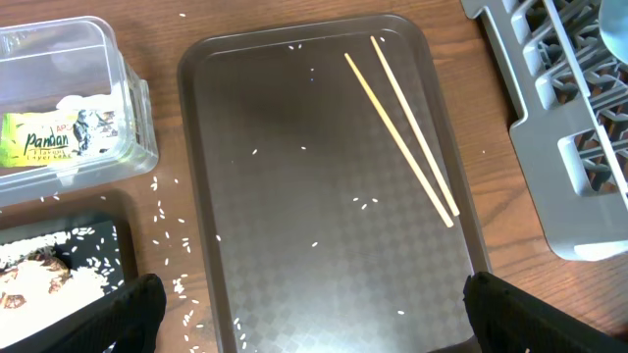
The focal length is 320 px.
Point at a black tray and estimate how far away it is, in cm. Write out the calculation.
Pixel: (356, 292)
Edge pixels: (199, 212), (463, 173)
Apparent size = √((463 - 199)² + (212 - 173)²) = 267 px
Physical size ≈ 30.7 cm
Distance = focal length · physical size / apparent size = 320 · 30.7 / 267 = 36.8 cm
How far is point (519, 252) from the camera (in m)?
0.374
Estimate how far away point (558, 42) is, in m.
0.321
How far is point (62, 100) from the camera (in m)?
0.336
